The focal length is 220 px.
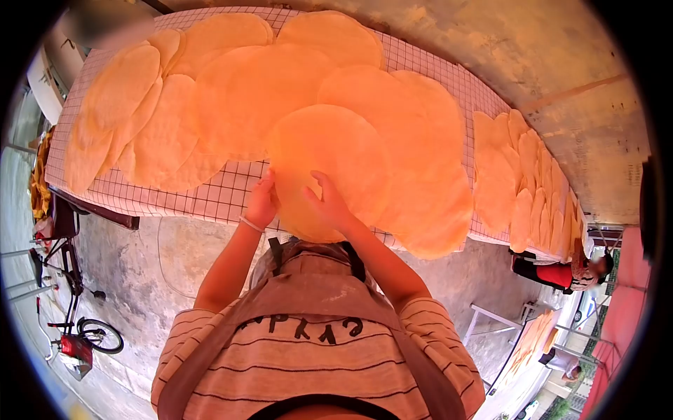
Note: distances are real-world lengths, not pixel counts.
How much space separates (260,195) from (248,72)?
0.392 m

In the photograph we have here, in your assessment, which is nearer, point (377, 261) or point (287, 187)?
point (377, 261)

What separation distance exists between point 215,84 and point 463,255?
205.1 cm

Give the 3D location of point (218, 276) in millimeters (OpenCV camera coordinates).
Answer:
(-200, 118, 344)

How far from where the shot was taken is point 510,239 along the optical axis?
0.819m

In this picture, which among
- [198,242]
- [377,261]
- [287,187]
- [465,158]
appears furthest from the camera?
[198,242]

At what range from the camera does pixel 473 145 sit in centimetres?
69.7

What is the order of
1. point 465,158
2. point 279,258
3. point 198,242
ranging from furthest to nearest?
point 198,242, point 465,158, point 279,258

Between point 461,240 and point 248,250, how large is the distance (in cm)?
70.0

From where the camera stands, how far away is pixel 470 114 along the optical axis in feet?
2.256

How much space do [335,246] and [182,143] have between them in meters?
0.524

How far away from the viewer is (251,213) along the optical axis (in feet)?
1.388

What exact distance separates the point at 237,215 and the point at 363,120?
43.3 cm

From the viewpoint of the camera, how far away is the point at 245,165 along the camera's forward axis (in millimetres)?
534

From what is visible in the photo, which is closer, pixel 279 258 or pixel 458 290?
pixel 279 258

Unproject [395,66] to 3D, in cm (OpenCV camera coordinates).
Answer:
(24.6, -53.1, 63.1)

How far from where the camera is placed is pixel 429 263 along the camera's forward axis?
151.3 centimetres

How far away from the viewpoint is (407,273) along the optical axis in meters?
0.387

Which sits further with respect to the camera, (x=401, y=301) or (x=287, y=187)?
(x=287, y=187)

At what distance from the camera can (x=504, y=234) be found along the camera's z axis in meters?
0.808

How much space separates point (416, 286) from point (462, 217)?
0.442 meters

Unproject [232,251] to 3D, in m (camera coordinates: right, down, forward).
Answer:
(-0.180, 0.074, 0.373)

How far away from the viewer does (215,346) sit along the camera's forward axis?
18.3 cm
